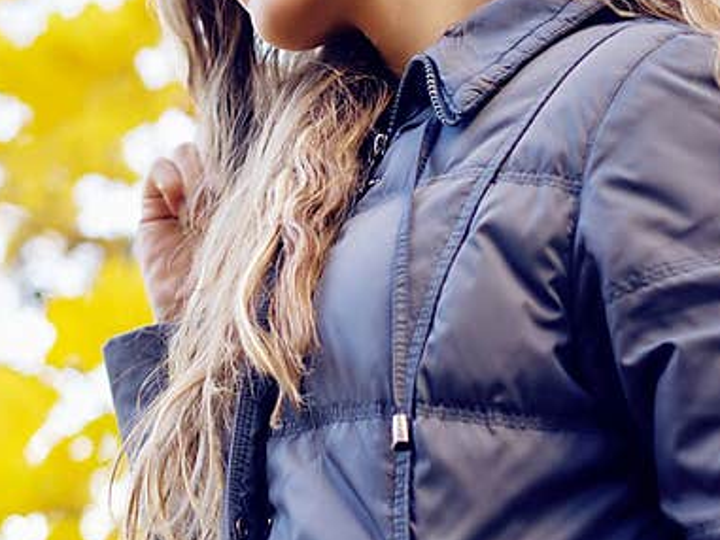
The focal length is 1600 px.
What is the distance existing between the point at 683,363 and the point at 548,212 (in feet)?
0.52

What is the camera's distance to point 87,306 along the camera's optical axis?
1937 millimetres

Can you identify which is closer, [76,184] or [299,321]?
[299,321]

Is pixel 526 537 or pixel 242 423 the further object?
pixel 242 423

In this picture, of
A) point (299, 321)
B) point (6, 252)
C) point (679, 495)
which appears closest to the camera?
point (679, 495)

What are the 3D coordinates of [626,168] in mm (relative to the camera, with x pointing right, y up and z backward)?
(184, 70, -1118)

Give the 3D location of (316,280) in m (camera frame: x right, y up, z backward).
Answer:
(-0.04, -0.01, -1.29)

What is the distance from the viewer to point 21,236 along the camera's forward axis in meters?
2.53

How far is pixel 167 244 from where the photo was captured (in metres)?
1.69

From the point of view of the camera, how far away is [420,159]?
1.28 metres

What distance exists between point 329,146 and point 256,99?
0.24 meters

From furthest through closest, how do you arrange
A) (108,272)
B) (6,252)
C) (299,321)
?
(6,252) > (108,272) > (299,321)

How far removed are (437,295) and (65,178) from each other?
129cm

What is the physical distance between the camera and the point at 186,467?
1.37 metres

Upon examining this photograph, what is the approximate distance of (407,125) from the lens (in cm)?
136

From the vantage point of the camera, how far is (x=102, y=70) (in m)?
2.21

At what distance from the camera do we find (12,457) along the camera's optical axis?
70.5 inches

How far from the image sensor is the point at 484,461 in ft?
3.54

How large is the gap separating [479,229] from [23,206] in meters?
1.37

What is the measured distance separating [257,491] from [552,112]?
0.37 meters

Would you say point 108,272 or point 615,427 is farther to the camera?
point 108,272

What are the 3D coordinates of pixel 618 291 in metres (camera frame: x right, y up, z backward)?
(0.17, -0.01, -1.08)

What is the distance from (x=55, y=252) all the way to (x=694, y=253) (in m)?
1.72
